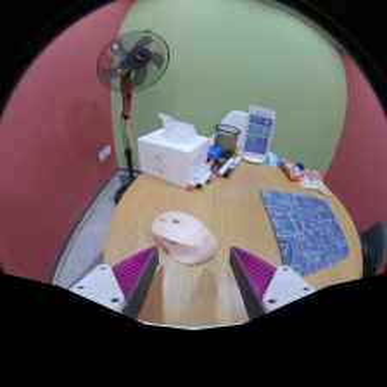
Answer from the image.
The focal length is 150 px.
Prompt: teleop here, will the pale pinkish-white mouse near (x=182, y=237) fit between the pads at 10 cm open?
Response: yes

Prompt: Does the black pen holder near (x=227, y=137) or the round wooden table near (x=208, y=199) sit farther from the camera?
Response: the black pen holder

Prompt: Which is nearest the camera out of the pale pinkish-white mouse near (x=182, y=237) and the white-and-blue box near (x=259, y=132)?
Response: the pale pinkish-white mouse

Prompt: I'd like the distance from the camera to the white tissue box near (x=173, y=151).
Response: 30.7 cm

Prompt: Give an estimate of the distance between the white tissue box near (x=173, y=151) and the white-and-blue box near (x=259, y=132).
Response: 31.9 cm

